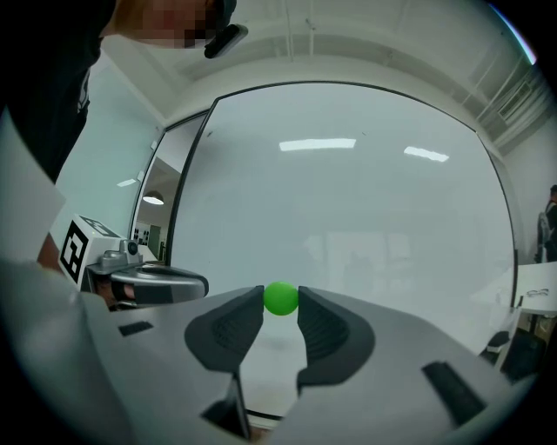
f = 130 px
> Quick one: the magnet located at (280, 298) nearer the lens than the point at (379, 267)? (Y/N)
Y
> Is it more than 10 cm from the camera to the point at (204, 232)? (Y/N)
Y
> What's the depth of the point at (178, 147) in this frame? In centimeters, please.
roughly 123.3 cm
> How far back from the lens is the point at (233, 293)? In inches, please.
roughly 3.2 in
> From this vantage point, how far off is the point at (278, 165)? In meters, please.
roughly 0.235 m
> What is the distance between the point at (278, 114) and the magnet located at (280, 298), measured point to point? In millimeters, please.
roughly 368 mm
